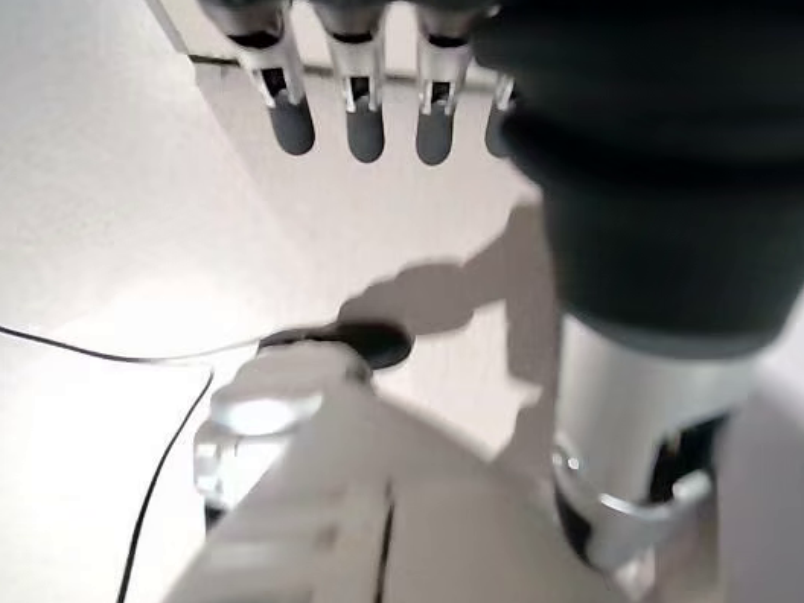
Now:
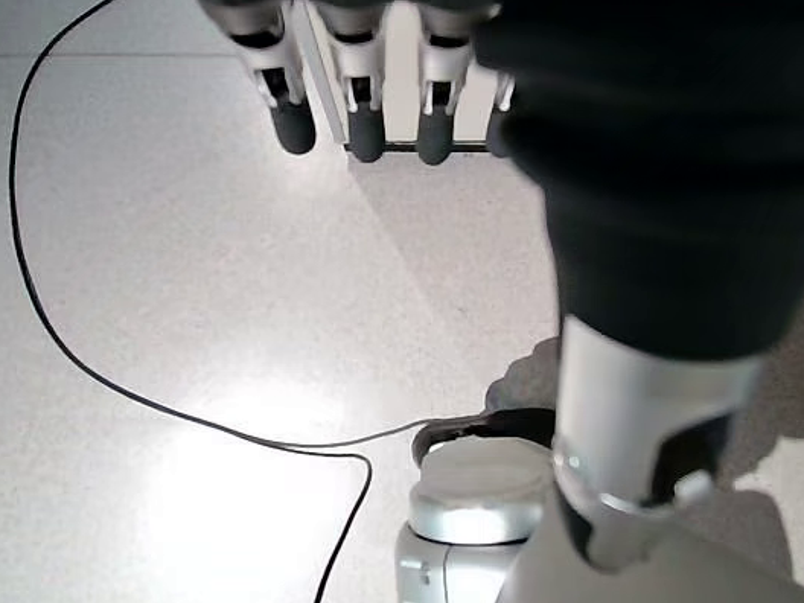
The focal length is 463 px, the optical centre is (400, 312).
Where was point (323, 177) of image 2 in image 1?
[166, 89]
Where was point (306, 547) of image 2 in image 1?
[150, 451]
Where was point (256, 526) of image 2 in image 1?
[98, 435]
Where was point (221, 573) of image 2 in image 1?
[64, 478]
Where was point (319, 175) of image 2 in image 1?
[161, 87]
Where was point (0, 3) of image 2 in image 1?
out of view
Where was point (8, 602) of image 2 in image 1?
out of view
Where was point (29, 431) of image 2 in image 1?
out of view
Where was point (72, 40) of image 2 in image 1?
out of view
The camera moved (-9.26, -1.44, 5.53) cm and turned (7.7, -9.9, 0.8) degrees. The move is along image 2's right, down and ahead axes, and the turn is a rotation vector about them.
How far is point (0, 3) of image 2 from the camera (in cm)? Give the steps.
Match in image 1: out of view, so can't triangulate
Depth ≈ 75.6 cm
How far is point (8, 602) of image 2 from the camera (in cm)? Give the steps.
Match in image 1: out of view, so can't triangulate
Depth ≈ 54.9 cm
